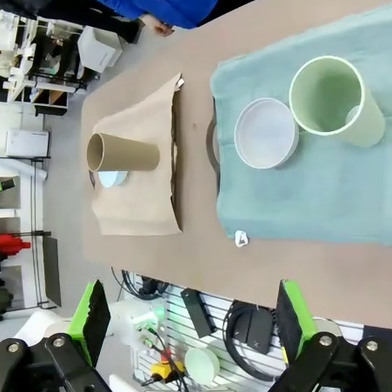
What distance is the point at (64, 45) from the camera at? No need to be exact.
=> 9ft
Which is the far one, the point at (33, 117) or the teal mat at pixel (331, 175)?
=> The point at (33, 117)
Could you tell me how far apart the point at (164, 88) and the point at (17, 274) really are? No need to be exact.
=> 13ft
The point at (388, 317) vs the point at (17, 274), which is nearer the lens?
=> The point at (388, 317)
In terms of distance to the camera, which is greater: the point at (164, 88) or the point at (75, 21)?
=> The point at (75, 21)
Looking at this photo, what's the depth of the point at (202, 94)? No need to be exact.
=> 2ft
